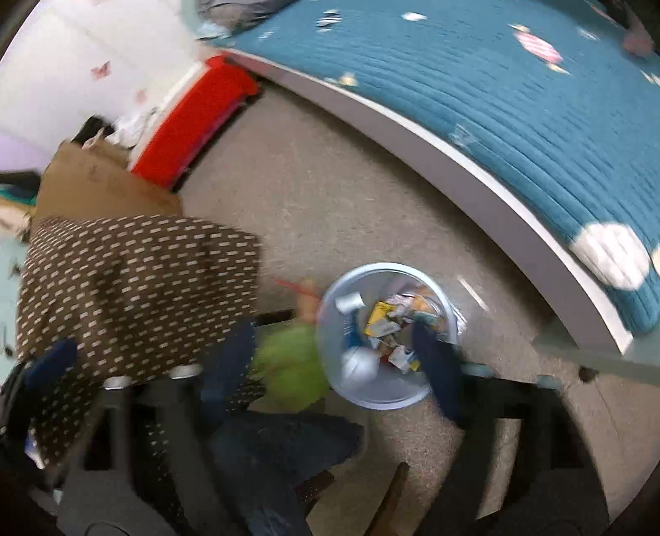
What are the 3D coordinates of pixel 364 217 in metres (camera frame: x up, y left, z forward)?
(0.149, -0.103, 0.752)

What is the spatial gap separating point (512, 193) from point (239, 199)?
1.021 m

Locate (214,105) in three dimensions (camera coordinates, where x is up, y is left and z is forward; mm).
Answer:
(837, 609, 1045)

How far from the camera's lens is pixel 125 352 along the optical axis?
0.157 metres

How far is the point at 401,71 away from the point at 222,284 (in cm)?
37.8

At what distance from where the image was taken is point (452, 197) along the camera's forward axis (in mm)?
367

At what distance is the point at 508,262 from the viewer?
1.780ft

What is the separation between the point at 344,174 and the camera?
32.04 inches

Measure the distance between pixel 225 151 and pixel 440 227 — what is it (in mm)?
1128

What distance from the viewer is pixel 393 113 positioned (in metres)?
0.313

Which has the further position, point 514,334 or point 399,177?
point 399,177

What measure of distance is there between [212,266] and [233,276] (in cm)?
2.5

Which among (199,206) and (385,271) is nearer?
(385,271)

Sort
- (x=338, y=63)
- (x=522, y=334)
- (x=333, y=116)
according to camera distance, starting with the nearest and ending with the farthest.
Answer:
(x=338, y=63), (x=522, y=334), (x=333, y=116)

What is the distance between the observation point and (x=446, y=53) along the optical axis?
0.846 feet

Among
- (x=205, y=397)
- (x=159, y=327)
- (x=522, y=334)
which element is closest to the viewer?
(x=205, y=397)

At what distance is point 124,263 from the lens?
0.171m

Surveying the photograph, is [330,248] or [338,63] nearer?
[338,63]

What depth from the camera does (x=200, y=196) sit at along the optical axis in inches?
46.54

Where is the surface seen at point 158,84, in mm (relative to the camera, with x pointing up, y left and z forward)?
(1073, 1038, 976)

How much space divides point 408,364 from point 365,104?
546mm

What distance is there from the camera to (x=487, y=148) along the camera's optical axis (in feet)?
0.726

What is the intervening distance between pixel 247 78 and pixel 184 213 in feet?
2.644
